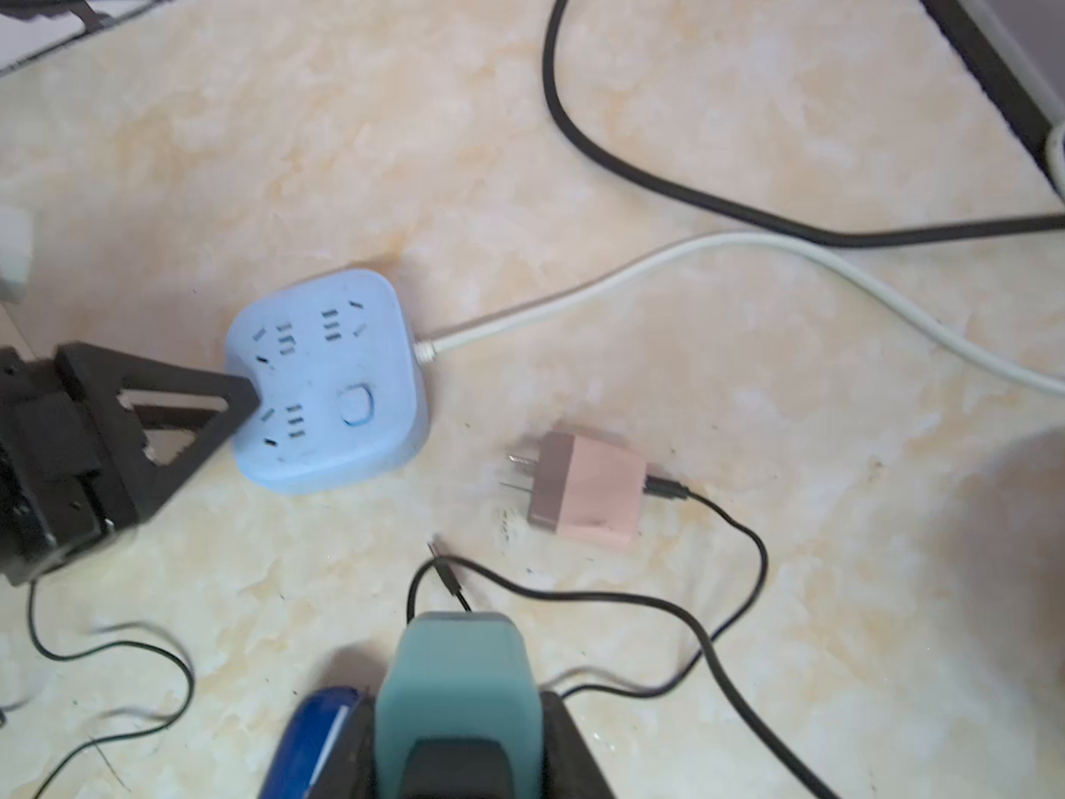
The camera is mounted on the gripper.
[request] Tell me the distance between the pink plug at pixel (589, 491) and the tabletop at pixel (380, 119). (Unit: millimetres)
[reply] ~262 millimetres
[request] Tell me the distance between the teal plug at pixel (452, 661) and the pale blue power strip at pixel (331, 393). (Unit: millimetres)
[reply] ~188 millimetres
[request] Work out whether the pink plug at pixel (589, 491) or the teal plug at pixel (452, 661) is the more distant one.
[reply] The pink plug is further away.
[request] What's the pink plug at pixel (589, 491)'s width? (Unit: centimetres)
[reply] Maybe 4.7 centimetres.
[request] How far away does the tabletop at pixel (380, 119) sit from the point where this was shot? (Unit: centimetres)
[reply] The tabletop at pixel (380, 119) sits about 33.0 centimetres away.
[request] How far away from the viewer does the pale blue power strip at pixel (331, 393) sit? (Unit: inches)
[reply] Looks like 9.9 inches.
